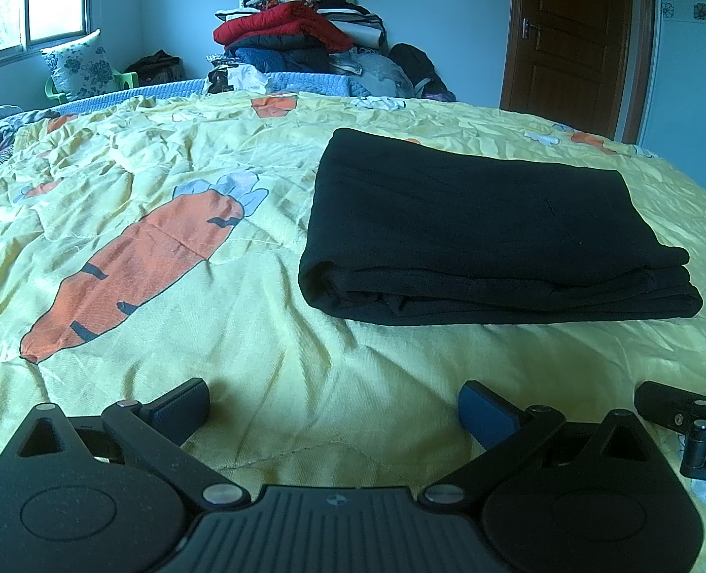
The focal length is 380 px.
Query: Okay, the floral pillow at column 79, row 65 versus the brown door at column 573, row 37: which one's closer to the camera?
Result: The floral pillow.
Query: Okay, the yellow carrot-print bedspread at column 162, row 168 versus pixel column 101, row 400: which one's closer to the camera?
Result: Pixel column 101, row 400.
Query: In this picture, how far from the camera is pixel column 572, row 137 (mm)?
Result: 571 mm.
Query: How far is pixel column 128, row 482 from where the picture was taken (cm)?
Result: 5.4 cm.
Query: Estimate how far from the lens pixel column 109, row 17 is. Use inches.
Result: 68.5 in.
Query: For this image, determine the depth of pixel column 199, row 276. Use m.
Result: 0.211 m.
